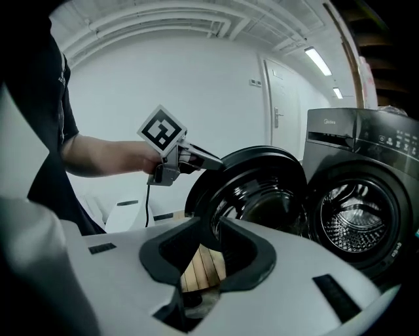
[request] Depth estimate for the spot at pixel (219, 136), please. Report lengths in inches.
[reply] around 47.9 in
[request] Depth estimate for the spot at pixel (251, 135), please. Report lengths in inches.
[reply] around 52.9 in
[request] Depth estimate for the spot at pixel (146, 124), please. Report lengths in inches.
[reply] around 5.6 in
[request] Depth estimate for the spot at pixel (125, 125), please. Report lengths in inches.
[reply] around 32.8 in
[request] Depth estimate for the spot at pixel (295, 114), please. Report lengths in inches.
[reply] around 56.2 in
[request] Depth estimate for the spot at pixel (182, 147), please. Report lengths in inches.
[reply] around 7.2 in
